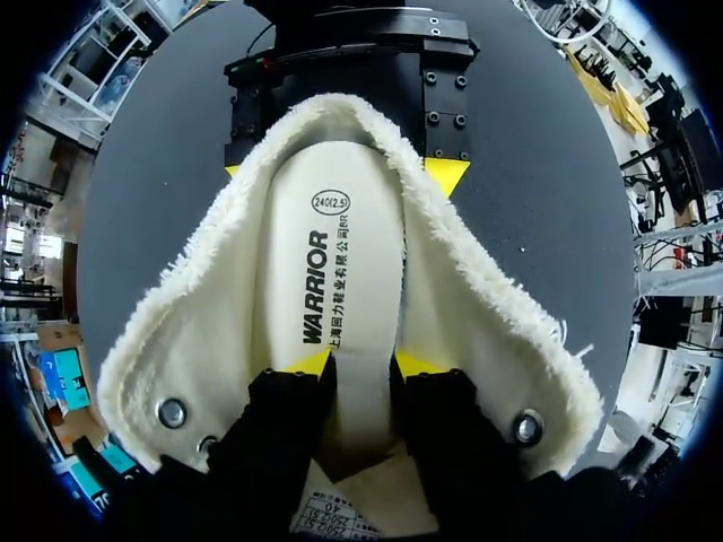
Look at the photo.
(1) camera to the spot at pixel (557, 215) distance pls
Tell me briefly.
Solution: That's 11.8 centimeters.
(2) What's the range from the camera to the insole at (339, 261)? Tell me briefly.
Solution: Depth: 9.9 centimeters.
(3) What distance is the spot at pixel (260, 264) from the camera at? Tell me briefly.
Solution: Close to 9.7 centimeters.
(4) Which one is deeper in the image, the spot at pixel (508, 347) or the spot at pixel (340, 174)? Tell me briefly.
Solution: Probably the spot at pixel (340, 174).
(5) Distance of the spot at pixel (268, 147) from the lens? Tell me briefly.
Solution: About 8.1 centimeters.
(6) how far away is the spot at pixel (440, 143) from the camera in this shot
Tell me briefly.
Solution: Approximately 8.5 centimeters.
